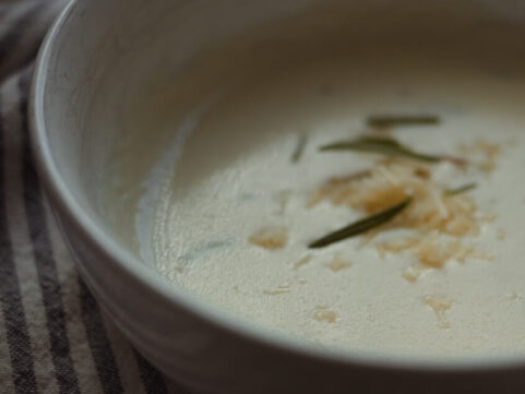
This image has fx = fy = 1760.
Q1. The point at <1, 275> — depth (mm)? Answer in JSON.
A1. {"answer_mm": 344}

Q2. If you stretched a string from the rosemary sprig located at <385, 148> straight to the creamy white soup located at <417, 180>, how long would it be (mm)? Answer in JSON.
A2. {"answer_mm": 13}

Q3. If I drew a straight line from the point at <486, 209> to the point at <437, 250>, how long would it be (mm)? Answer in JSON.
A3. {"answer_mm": 20}

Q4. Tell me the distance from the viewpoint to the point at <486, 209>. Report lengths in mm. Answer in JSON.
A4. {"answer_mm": 352}

